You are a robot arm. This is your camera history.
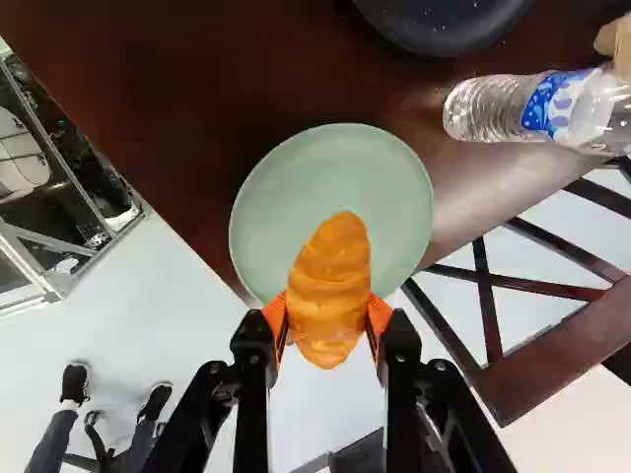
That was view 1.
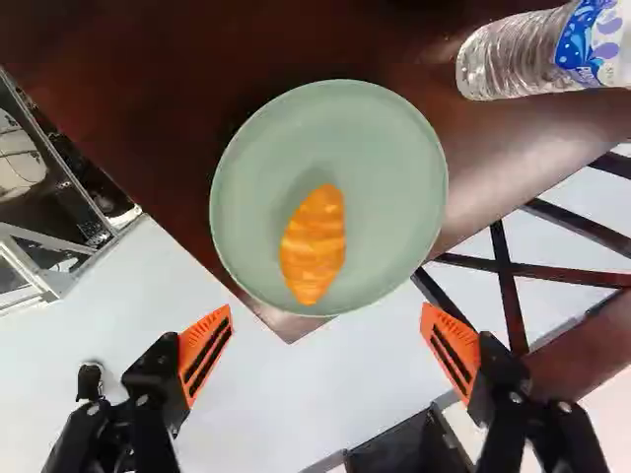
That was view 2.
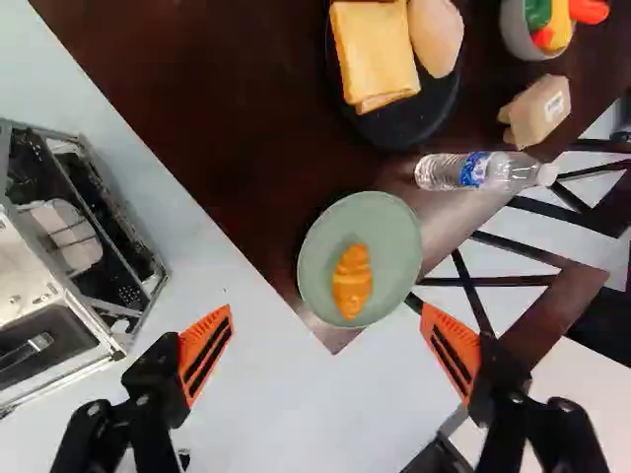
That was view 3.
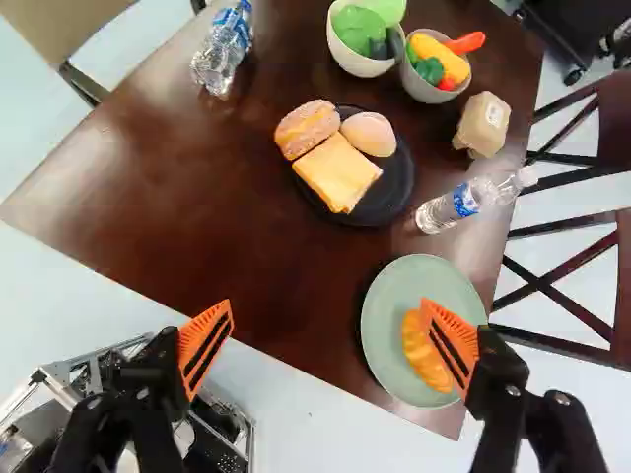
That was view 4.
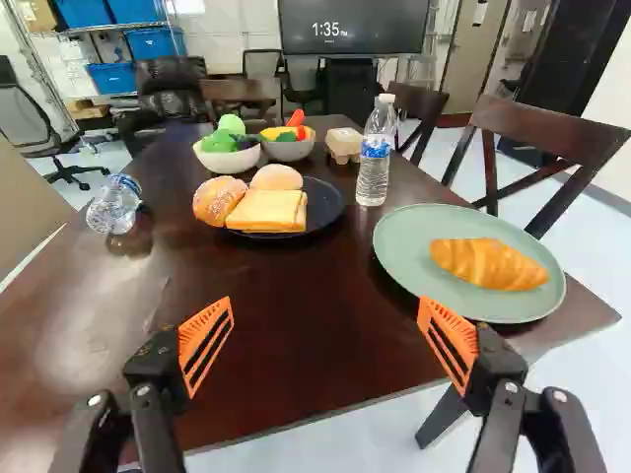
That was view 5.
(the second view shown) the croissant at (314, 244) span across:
6.5 centimeters
